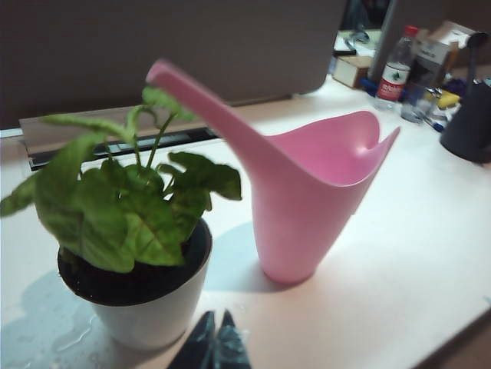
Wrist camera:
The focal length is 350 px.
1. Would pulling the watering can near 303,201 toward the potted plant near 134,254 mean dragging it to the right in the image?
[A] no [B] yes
A
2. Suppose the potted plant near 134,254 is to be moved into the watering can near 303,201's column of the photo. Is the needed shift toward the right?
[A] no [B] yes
B
